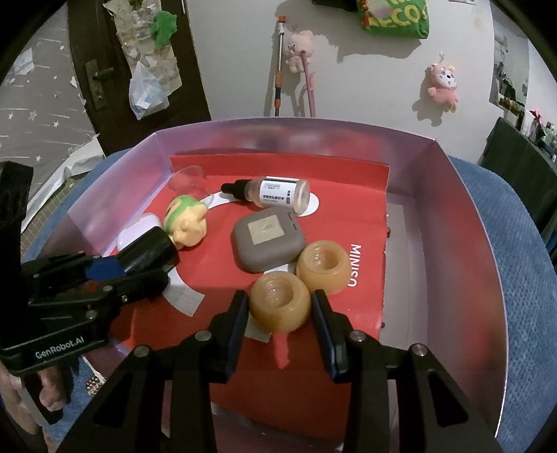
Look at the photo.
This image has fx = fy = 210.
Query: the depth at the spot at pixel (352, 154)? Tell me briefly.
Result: Around 174 mm.
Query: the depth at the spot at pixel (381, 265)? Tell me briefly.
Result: Around 138 mm.
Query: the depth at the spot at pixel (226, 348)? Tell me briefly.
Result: Around 71 mm.
